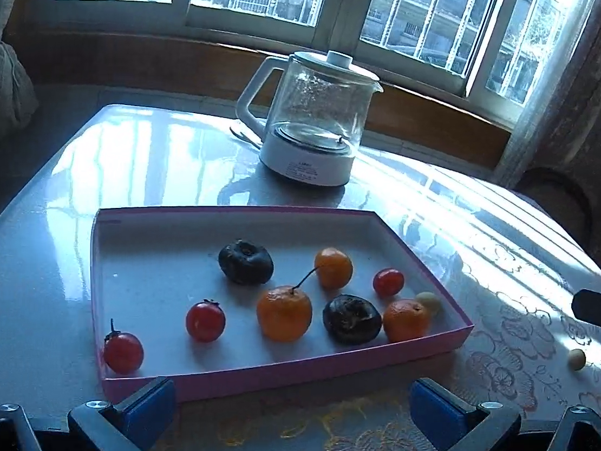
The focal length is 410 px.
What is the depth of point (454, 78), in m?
1.126
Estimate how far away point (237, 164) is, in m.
0.543
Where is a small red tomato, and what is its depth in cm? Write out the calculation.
Position in the image: (206, 318)
Opposite edges: (196, 303), (214, 340)
Size in pixels = √((214 − 196)² + (340 − 303)²) = 41 px
Physical size ≈ 2.8 cm
Distance from the camera = focal length × physical size / size in pixels = 410 × 2.8 / 41 = 28.0 cm
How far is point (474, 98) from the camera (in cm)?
112.8
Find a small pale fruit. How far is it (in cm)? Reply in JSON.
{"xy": [575, 357], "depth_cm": 37.4}
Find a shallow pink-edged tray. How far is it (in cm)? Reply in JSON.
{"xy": [154, 264], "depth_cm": 33.3}
